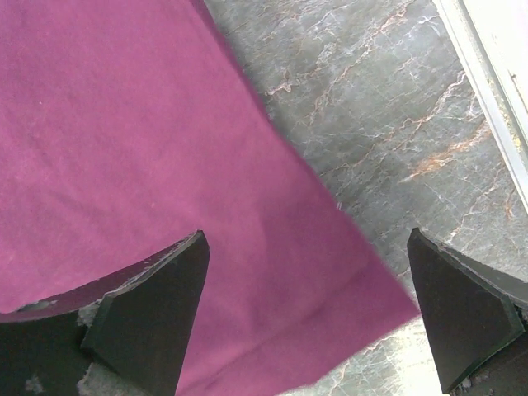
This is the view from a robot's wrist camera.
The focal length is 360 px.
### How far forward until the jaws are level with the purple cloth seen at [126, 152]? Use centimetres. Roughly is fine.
About 10 cm, forward only.

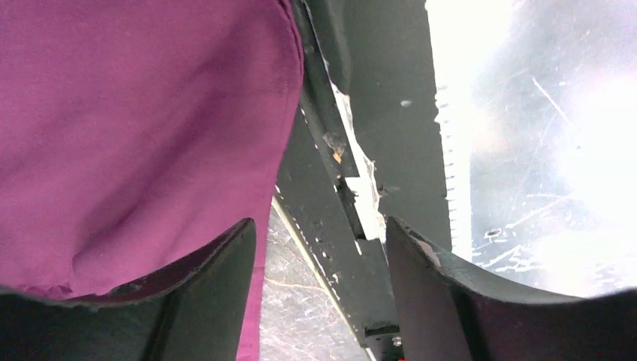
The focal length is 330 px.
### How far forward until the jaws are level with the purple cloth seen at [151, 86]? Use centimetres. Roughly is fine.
About 7 cm, forward only.

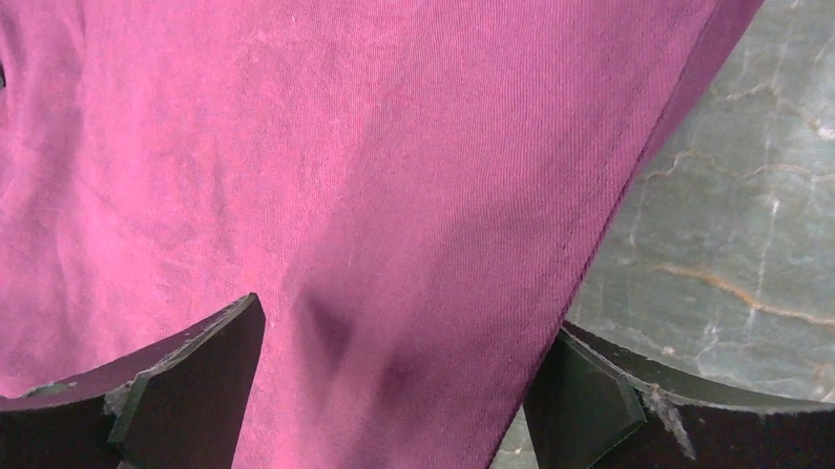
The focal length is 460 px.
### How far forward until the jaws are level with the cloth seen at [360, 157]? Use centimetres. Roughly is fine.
About 4 cm, forward only.

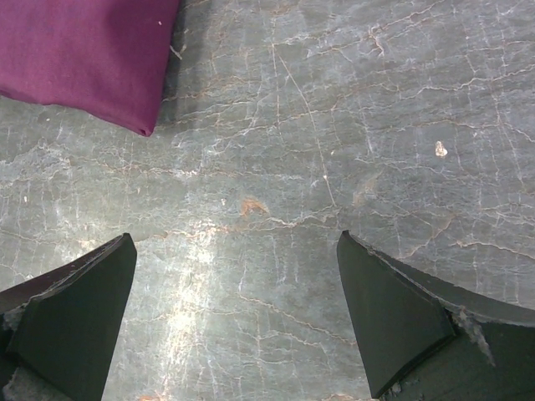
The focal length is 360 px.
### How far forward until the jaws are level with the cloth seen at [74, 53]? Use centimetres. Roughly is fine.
About 14 cm, forward only.

